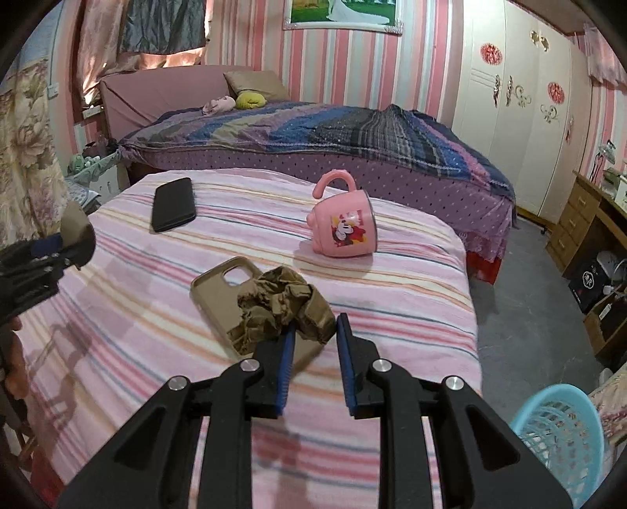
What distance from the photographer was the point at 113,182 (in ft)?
3.484

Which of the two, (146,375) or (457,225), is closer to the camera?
(146,375)

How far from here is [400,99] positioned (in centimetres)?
207.7

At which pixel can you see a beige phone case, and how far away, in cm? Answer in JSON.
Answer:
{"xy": [220, 289], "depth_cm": 24.5}

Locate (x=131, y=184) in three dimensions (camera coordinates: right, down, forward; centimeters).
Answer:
(-122.8, -48.6, 122.3)

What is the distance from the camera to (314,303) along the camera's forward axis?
4.12 inches

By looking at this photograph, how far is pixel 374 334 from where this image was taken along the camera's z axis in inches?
8.19

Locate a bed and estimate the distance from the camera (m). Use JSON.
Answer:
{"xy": [313, 132], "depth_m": 0.847}

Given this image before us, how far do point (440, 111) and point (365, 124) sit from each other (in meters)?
1.748

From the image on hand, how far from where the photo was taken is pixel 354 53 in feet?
6.210

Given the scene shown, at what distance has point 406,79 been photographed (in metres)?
1.913

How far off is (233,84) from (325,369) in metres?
2.670

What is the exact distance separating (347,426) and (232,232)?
27.9 cm

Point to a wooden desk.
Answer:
[588,223]

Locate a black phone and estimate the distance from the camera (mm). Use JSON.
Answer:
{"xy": [173, 204], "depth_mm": 360}

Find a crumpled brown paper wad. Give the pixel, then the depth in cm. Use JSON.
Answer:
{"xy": [280, 303], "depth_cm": 10.0}

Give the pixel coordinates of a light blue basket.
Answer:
(560, 435)

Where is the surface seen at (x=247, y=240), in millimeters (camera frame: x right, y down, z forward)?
(-90, -22, 315)

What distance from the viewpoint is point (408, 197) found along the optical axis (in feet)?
2.541

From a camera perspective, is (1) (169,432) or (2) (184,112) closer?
(1) (169,432)

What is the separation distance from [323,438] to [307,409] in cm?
2.7

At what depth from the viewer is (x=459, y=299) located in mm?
248

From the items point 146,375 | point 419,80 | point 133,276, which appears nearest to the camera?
point 146,375
